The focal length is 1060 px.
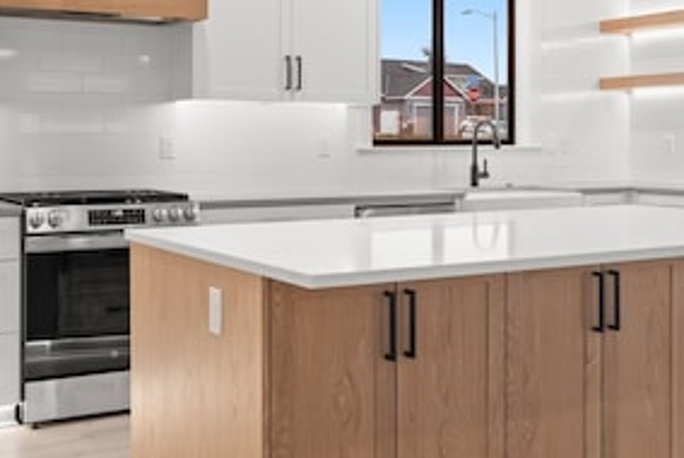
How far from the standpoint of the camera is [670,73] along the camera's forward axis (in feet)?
21.1

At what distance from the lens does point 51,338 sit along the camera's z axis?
14.9ft

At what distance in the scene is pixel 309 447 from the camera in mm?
2589

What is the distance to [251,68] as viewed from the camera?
17.0 feet

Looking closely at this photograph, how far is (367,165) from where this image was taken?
5.97m

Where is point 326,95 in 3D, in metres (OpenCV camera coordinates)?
(-0.08, -0.69, 5.42)

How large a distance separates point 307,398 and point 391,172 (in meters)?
3.58

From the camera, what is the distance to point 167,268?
3.07m

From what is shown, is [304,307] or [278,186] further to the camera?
[278,186]

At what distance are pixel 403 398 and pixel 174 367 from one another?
0.71 m

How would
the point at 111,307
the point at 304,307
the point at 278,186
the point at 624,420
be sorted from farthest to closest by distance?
the point at 278,186 > the point at 111,307 > the point at 624,420 > the point at 304,307

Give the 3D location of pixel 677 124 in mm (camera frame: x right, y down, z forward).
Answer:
(2112, -658, 6539)

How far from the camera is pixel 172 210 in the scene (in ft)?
15.4

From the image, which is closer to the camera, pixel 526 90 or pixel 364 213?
pixel 364 213

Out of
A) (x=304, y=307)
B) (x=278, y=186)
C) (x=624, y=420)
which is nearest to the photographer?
(x=304, y=307)

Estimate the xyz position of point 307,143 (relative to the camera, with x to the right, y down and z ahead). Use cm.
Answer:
(-19, -47, 575)

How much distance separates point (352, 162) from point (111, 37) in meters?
1.51

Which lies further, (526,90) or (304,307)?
(526,90)

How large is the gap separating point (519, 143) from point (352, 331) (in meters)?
4.15

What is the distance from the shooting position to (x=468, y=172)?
6370 mm

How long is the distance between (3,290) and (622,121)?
13.7 ft

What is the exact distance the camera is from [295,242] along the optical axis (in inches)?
115

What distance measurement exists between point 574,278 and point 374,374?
0.68 meters
